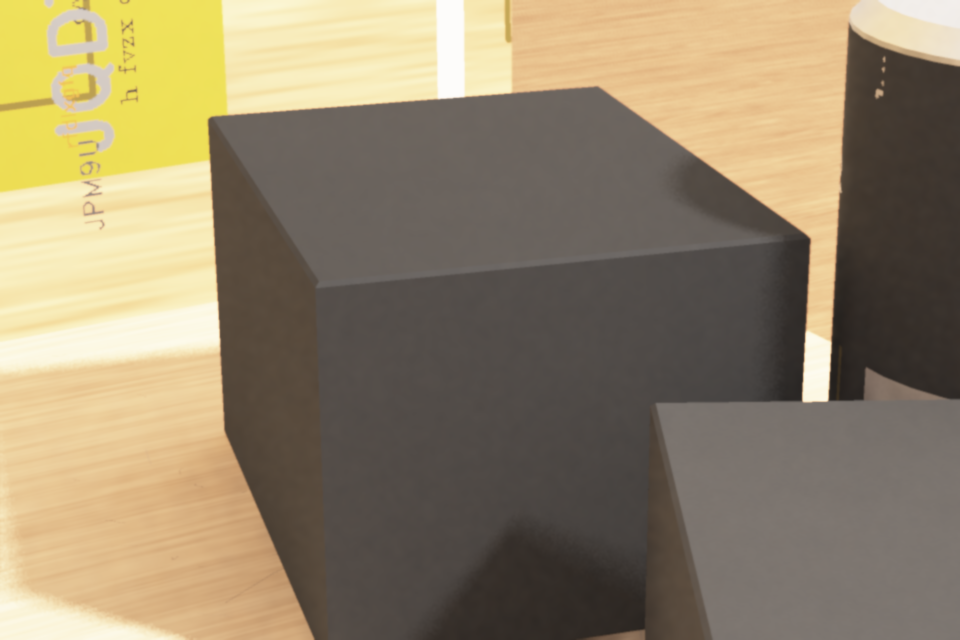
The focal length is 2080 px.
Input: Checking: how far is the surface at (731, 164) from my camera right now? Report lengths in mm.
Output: Approximately 3178mm
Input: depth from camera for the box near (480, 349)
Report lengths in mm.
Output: Approximately 346mm
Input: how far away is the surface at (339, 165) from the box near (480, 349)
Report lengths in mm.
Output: Approximately 67mm
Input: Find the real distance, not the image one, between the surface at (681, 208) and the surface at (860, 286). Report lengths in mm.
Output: Approximately 35mm
